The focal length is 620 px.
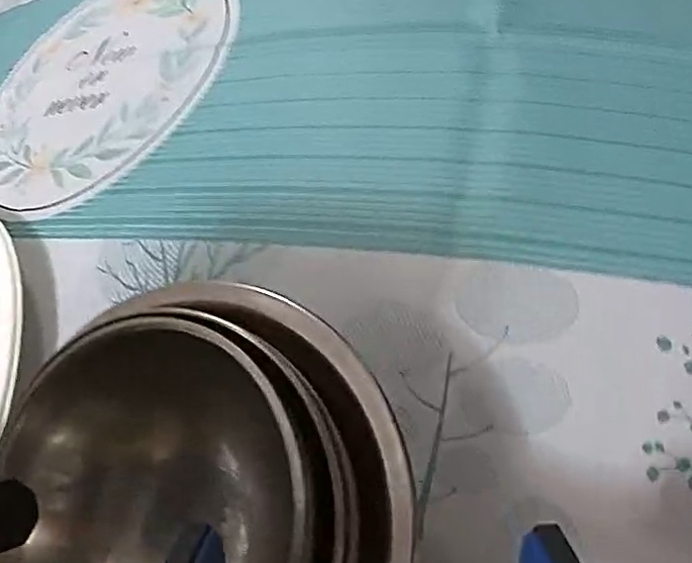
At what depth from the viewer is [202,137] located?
0.295 meters

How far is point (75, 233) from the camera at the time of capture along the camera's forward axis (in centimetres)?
29.7

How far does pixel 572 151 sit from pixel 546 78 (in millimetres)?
42

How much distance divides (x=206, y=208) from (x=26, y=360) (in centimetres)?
11.6

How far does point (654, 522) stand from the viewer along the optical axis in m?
0.169

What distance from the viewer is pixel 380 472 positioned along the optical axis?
0.146 meters

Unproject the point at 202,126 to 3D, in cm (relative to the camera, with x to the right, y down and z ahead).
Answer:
(-7.2, -7.9, 29.9)

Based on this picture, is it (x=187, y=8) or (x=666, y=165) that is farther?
(x=187, y=8)

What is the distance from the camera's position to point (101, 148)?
0.319 meters

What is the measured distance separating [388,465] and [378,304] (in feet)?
0.298

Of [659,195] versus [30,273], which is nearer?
[659,195]

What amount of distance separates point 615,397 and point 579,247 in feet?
0.189

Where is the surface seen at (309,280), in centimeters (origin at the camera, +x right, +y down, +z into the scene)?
(-1.4, 0.0, 24.3)

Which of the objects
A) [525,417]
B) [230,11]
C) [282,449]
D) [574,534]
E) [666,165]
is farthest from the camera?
[230,11]

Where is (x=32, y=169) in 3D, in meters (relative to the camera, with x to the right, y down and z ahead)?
(-0.187, -0.073, 0.334)

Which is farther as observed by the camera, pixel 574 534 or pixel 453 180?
pixel 453 180

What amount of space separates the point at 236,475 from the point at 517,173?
0.158 meters

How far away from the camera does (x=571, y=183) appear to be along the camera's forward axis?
228mm

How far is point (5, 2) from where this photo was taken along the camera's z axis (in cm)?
46.8

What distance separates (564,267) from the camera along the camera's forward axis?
21.4 centimetres

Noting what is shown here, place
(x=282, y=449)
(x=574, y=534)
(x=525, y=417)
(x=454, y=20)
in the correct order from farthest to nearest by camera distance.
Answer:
(x=454, y=20), (x=525, y=417), (x=574, y=534), (x=282, y=449)

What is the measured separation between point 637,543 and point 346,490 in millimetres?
101

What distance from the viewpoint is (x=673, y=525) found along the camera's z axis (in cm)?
16.6
